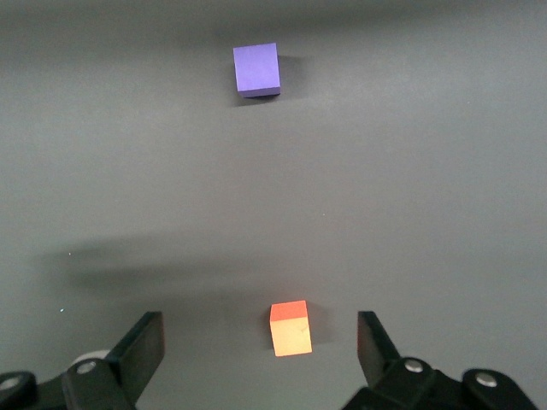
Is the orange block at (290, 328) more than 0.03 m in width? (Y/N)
Y.
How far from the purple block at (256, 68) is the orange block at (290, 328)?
0.404 m.
